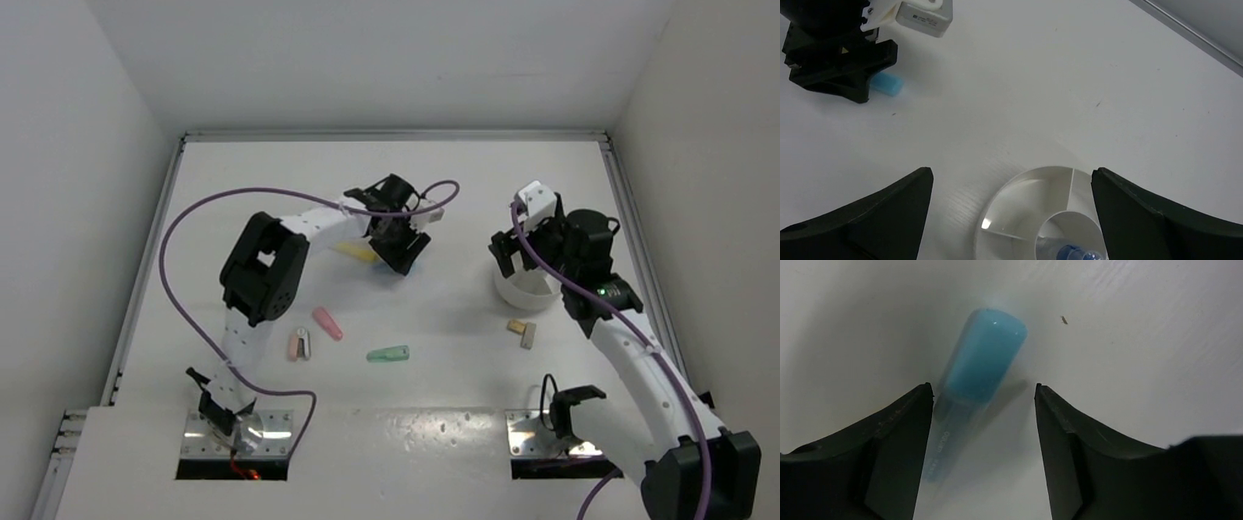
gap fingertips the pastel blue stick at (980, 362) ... 0.9 inches
